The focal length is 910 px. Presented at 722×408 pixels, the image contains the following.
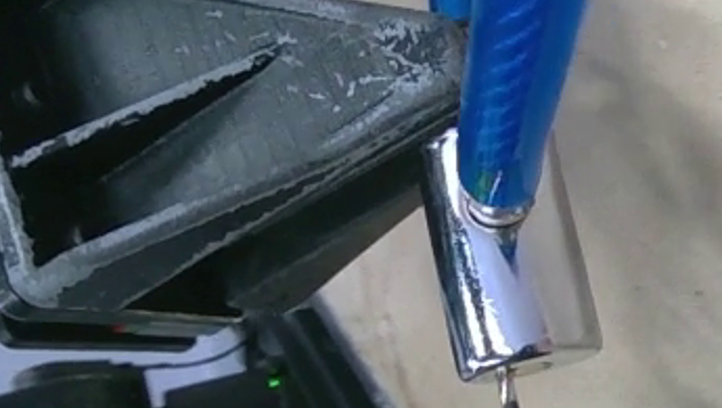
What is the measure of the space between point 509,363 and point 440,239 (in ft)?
0.076

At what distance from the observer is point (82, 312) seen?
0.168 meters

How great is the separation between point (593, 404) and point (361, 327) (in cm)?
18.1

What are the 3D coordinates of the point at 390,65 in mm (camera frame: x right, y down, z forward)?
(5, -22, 151)

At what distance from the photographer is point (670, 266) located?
171 millimetres

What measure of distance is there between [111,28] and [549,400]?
0.135 m

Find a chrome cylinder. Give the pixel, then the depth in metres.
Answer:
(509, 287), 0.139 metres

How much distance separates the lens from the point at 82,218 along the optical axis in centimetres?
16.8

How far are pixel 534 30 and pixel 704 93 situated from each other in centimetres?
6.9

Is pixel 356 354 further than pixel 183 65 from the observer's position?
Yes

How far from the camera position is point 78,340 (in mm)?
181

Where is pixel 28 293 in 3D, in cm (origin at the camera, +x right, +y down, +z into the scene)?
(-5.2, 1.5, 15.8)

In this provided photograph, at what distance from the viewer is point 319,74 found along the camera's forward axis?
0.157 metres

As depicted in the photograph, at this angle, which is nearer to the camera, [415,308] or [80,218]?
[80,218]

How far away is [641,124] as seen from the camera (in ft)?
0.566

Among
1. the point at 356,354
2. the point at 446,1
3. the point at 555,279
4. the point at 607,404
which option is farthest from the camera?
the point at 356,354

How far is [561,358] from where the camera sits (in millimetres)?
142

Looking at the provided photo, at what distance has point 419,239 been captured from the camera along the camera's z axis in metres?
0.301

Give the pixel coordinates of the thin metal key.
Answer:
(507, 400)
